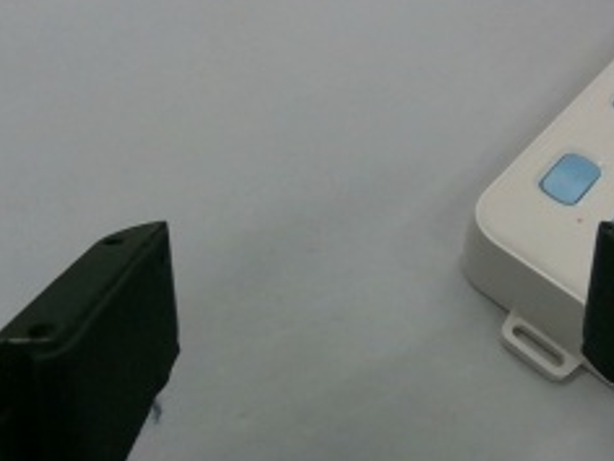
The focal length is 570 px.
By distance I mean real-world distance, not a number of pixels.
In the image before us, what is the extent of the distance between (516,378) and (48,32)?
0.814 ft

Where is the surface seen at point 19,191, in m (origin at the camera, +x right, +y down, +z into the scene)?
(-0.105, -0.014, 0.211)

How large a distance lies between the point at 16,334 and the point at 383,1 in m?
0.23

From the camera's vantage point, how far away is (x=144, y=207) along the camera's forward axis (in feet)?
0.66

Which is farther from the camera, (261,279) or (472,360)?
(261,279)

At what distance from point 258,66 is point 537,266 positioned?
0.484 ft

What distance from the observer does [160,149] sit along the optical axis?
217 millimetres

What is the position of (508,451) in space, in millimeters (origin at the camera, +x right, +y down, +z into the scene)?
(53, 58, 146)

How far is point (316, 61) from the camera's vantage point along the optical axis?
9.39 inches

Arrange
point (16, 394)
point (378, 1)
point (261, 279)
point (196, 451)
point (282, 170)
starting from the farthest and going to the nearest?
point (378, 1) > point (282, 170) > point (261, 279) > point (196, 451) > point (16, 394)

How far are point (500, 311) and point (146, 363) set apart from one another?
0.12m

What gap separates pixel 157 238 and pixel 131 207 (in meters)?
0.12

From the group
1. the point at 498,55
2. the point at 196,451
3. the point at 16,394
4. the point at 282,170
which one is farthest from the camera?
the point at 498,55

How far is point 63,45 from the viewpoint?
0.26 metres

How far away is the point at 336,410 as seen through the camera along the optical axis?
0.16 metres

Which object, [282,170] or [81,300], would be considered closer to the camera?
[81,300]

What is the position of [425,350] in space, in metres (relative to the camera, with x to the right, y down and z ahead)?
(0.035, 0.035, 0.163)

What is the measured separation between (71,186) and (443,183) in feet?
0.44

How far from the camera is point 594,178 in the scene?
0.16 metres

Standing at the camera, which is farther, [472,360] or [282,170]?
[282,170]

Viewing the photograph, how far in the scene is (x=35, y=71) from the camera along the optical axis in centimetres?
25.0

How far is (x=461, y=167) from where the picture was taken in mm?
200

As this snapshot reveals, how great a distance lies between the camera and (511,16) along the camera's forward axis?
9.65 inches
